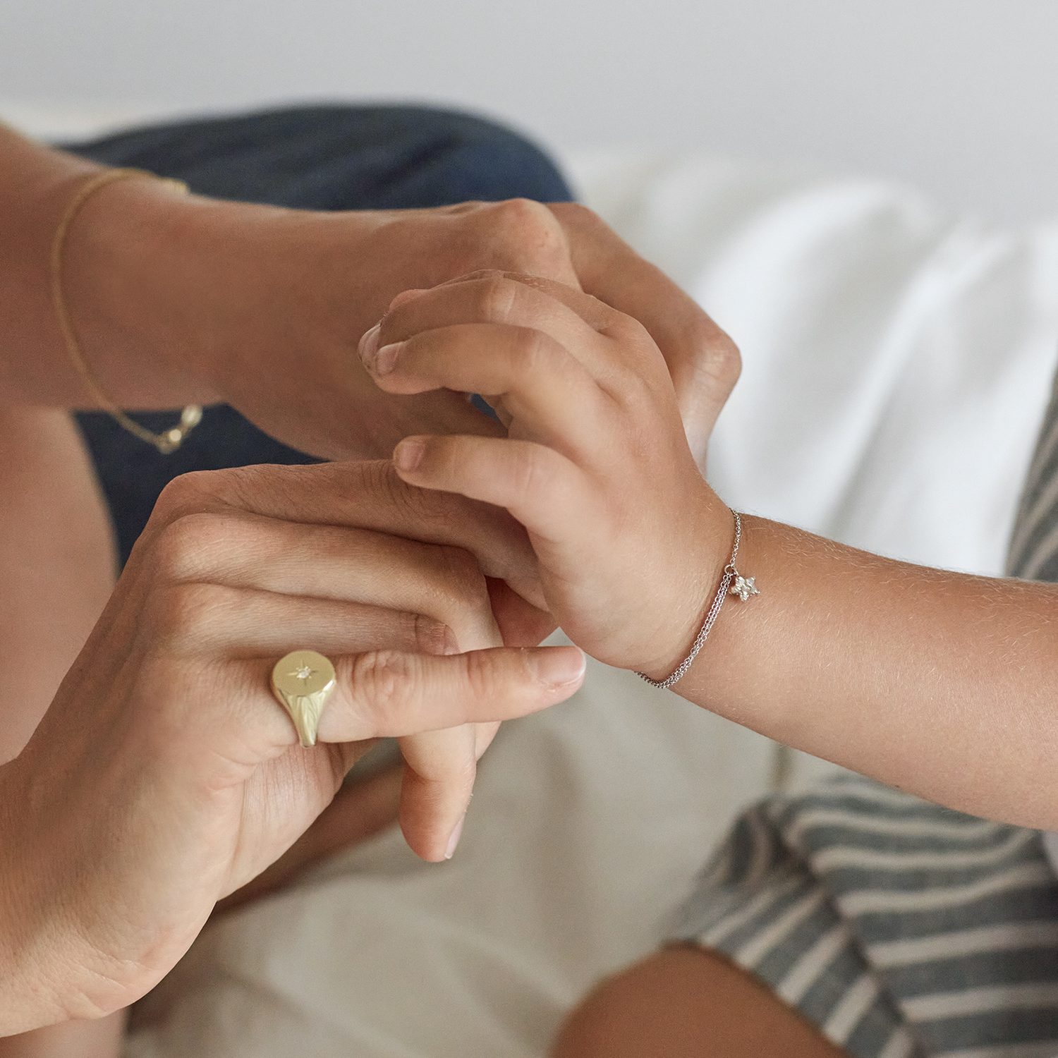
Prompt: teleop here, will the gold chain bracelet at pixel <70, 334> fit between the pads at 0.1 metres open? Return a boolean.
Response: True

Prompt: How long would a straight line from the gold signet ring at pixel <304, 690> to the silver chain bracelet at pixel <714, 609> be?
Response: 0.10 metres.

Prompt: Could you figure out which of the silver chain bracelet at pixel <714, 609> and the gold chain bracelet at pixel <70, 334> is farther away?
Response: The gold chain bracelet.

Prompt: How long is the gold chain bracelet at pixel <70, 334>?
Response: 0.08 metres.

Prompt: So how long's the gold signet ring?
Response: 0.02 metres.

